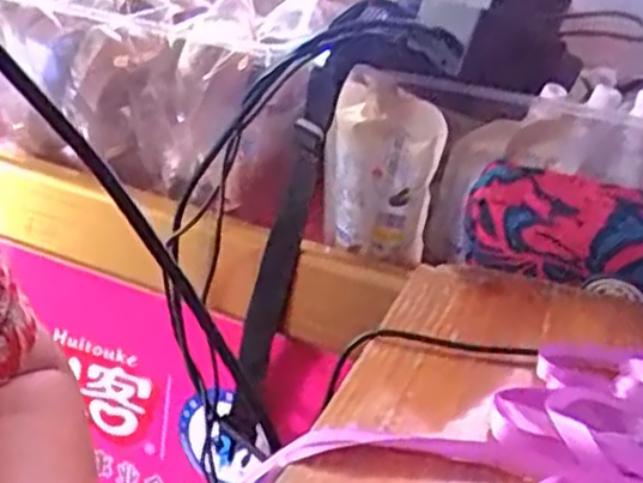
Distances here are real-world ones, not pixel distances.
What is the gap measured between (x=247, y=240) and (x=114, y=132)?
17.9 cm

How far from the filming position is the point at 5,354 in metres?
0.282

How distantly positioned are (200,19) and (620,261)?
0.354m

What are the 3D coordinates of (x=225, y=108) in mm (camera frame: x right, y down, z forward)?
(-68, -95, 604)

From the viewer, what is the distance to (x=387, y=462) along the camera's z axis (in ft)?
1.102

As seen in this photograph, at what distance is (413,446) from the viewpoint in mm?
344

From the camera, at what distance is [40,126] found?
681 millimetres

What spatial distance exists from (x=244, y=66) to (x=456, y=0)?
0.151m

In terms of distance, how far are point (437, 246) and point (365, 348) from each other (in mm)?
201

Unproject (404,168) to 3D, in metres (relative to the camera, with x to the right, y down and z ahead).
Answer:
(0.056, -0.049, 0.575)

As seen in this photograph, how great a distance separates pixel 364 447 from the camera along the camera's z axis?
33.7 cm

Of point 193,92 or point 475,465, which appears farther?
point 193,92

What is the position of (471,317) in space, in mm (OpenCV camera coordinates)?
(85, 43, 489)

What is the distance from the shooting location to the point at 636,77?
1.977 feet

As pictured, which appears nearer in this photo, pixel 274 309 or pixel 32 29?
pixel 274 309

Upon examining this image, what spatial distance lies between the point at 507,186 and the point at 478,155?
0.057m

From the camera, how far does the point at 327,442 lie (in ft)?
1.128

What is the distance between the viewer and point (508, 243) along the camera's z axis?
1.655 ft

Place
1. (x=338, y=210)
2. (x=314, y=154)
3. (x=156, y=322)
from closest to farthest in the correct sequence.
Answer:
(x=314, y=154), (x=338, y=210), (x=156, y=322)

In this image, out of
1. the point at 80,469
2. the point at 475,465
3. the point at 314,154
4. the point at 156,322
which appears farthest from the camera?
the point at 156,322

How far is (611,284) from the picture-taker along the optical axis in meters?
0.495

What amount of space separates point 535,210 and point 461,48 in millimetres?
117

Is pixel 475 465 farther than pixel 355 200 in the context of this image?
No
